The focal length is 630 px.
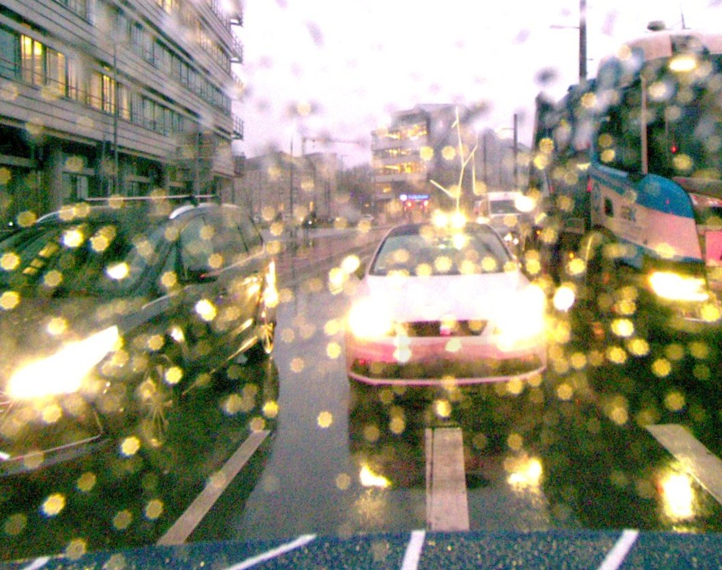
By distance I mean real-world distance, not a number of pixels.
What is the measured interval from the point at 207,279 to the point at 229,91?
4441 cm

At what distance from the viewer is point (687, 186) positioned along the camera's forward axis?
16.3 ft

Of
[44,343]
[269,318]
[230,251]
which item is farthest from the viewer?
[269,318]

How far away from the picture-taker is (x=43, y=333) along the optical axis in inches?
165

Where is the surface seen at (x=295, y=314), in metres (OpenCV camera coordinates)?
(-1.06, 0.46, 10.94)

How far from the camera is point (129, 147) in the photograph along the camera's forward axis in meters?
28.3

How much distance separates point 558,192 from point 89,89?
68.3 ft

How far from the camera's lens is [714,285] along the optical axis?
479 centimetres

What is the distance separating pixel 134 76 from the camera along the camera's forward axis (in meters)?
28.5

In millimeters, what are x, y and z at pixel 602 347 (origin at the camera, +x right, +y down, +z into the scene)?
(2826, 722, 7167)

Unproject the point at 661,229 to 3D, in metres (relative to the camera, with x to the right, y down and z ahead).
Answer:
(2.46, -0.45, 4.88)

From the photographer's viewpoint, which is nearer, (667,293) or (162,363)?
(162,363)

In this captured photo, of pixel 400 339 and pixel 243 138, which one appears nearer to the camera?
pixel 400 339

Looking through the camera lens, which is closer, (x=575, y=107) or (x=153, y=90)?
(x=575, y=107)

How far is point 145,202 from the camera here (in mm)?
35302

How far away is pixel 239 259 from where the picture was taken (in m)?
6.61

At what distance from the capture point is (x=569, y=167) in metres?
8.85

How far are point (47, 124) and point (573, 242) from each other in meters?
19.7

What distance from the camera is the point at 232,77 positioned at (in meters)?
47.9

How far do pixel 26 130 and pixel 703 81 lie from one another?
20937 mm

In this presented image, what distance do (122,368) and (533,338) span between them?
314cm

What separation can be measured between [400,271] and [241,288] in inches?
103

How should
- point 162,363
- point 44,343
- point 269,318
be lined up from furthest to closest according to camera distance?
point 269,318 → point 162,363 → point 44,343
